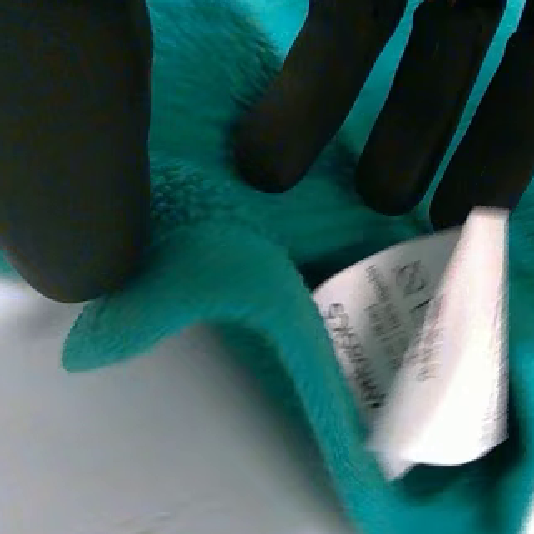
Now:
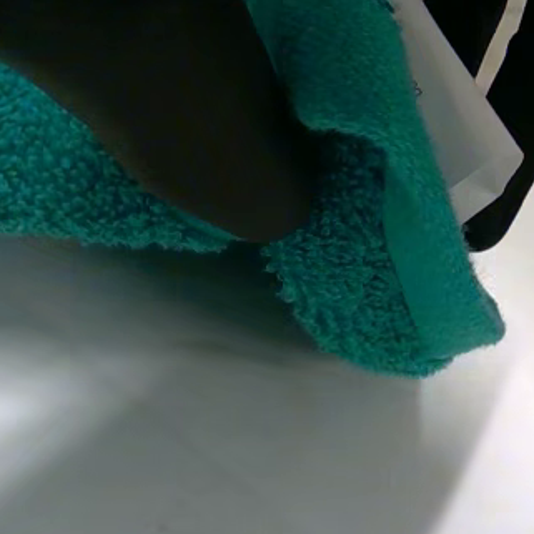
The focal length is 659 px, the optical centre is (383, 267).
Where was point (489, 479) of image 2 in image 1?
out of view
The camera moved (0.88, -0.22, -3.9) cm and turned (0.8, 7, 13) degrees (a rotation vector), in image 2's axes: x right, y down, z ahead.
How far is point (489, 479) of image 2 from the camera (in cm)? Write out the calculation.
Match in image 1: out of view, so can't triangulate
Depth ≈ 20.1 cm
